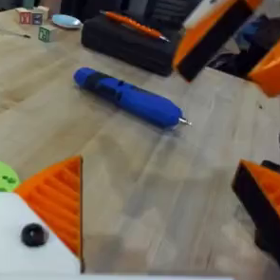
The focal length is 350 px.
Seen from the camera, the blue screwdriver @ [129, 96] lies at a depth of 594 mm.
The z-distance from the camera to the point at [189, 259] is 377 mm.
A string stretched from the blue screwdriver @ [129, 96] to the point at [158, 68] would measure 231 mm.
The depth of the point at [158, 68] exceeds that of the point at [178, 113] by 210 mm.
Measured point to point, the point at [160, 269] and the point at [93, 124] are 270 mm apart.
In the real scene, the point at [195, 178] and the point at [178, 113] are separated by 130 mm, point to point.
